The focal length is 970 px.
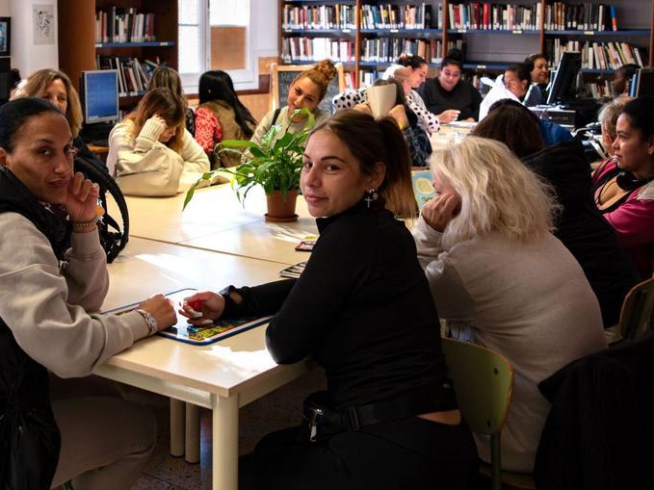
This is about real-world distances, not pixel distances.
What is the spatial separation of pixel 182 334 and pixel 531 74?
6237 millimetres

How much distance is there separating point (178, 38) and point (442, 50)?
2.55 m

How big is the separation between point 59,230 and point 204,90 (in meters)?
3.80

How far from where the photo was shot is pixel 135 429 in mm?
2268

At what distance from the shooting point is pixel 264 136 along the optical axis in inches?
137

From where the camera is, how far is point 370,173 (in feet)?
7.09

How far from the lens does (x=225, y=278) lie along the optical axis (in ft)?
8.67

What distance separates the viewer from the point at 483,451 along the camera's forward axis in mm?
2311

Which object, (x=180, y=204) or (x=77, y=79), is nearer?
(x=180, y=204)

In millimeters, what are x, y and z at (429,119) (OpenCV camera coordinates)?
(670, -827, 6434)

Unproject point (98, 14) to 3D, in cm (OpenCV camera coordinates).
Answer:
(-178, -180, 739)

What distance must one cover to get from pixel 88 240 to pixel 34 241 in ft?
1.03

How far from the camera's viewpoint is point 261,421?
11.7 ft

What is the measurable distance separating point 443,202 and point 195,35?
22.9ft

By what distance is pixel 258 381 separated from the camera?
6.32 ft

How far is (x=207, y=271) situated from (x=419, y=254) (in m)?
0.59

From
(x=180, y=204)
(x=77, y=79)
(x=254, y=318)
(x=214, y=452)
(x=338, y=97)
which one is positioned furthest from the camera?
(x=77, y=79)

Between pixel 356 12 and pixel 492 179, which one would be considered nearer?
pixel 492 179

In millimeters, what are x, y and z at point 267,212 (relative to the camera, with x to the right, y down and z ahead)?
(-217, -119, 3506)

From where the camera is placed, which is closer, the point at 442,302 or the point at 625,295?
the point at 442,302

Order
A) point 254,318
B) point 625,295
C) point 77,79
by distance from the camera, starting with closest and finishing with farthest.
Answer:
point 254,318
point 625,295
point 77,79

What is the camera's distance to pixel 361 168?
2147mm

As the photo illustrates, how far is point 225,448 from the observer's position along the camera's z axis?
1.90 metres
